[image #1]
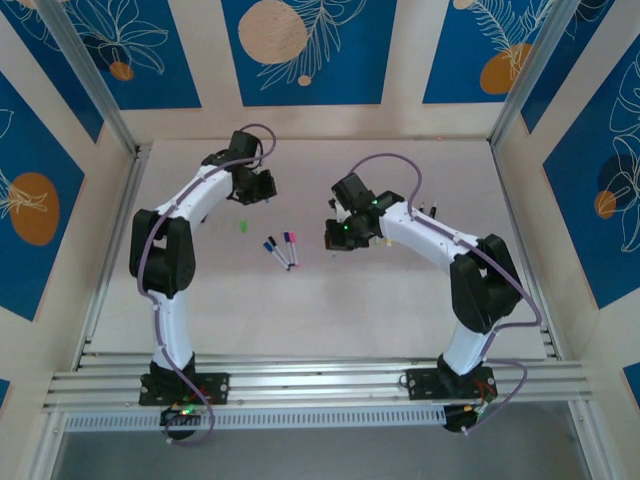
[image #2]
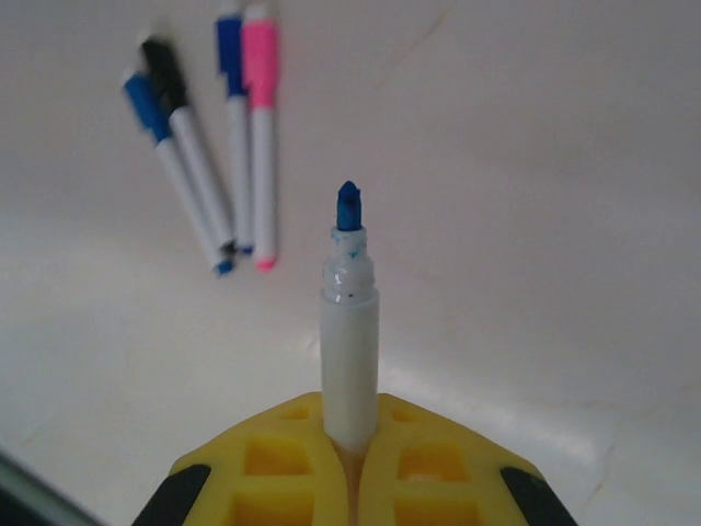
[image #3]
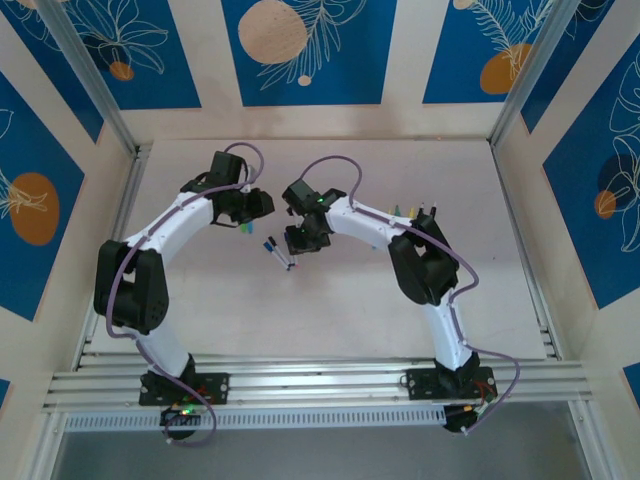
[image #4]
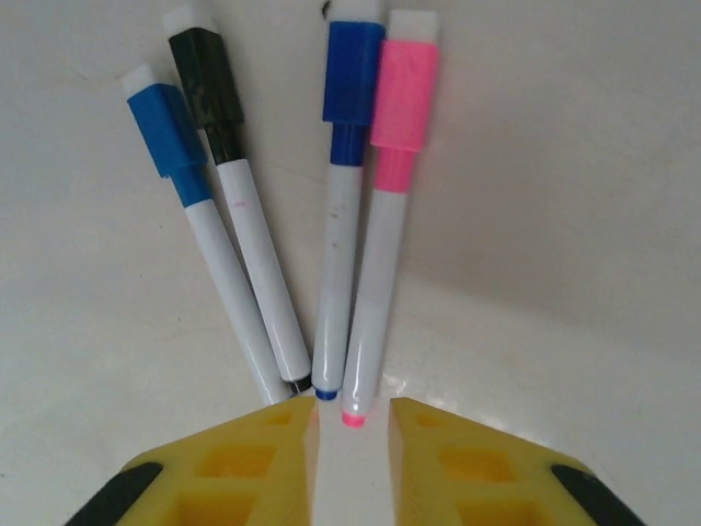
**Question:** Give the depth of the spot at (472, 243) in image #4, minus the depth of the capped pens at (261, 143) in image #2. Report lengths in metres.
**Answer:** -0.081

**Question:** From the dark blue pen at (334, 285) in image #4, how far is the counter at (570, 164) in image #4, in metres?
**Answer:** 0.067

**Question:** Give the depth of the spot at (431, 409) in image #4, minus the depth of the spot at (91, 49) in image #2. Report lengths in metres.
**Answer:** -0.147

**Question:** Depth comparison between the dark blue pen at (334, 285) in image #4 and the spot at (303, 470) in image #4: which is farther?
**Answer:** dark blue pen at (334, 285) in image #4

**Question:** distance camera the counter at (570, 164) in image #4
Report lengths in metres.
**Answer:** 0.103

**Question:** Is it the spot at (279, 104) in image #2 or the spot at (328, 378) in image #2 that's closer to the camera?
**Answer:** spot at (328, 378) in image #2

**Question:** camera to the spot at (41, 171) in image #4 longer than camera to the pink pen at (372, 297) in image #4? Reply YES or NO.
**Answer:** YES.

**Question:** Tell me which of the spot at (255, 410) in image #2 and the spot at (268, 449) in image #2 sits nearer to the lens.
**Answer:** spot at (268, 449) in image #2

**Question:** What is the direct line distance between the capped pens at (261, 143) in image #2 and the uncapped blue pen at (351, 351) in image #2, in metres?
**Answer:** 0.150

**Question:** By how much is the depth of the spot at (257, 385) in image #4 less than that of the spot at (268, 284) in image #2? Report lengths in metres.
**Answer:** 0.074

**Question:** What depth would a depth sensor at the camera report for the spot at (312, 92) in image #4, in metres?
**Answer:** 0.117

